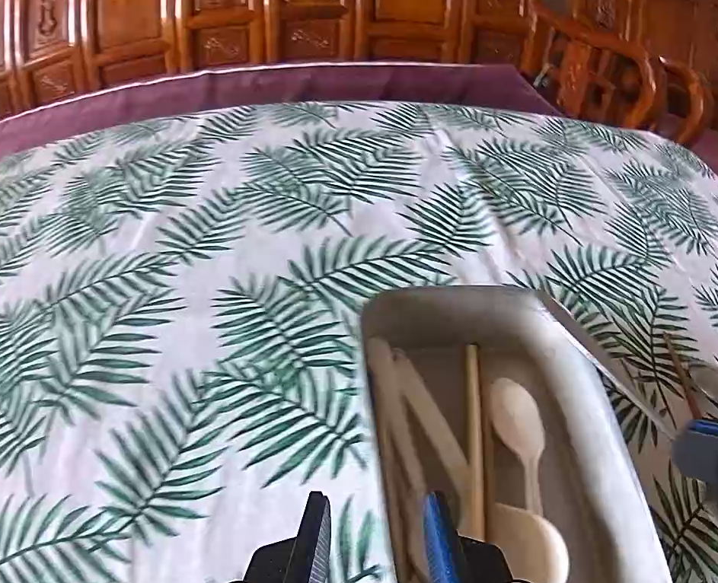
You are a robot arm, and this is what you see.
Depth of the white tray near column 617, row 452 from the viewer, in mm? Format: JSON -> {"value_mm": 190}
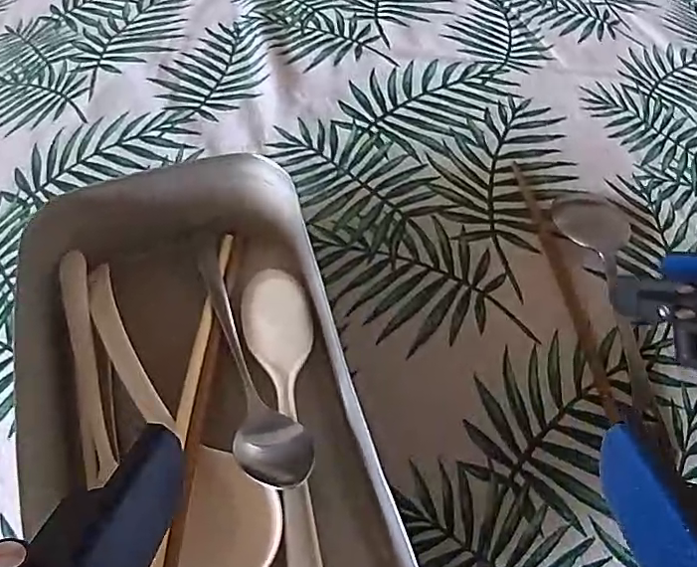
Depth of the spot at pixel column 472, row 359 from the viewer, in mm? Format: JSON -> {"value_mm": 265}
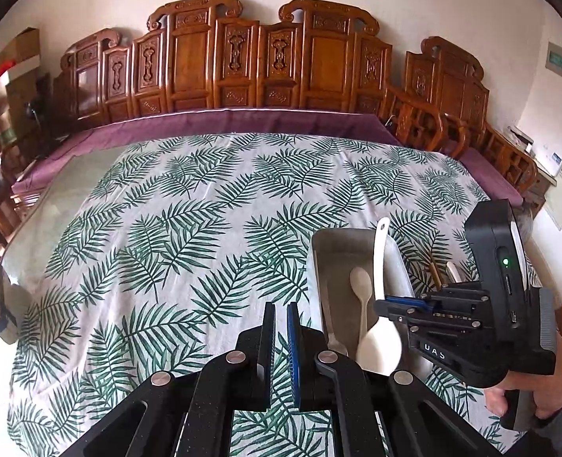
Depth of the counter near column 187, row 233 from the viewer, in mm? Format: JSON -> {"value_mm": 361}
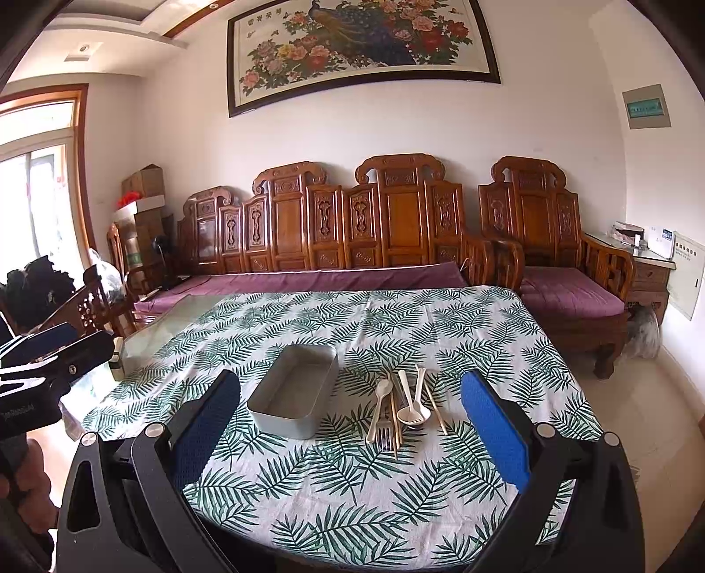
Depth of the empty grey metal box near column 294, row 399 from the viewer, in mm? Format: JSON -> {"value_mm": 494}
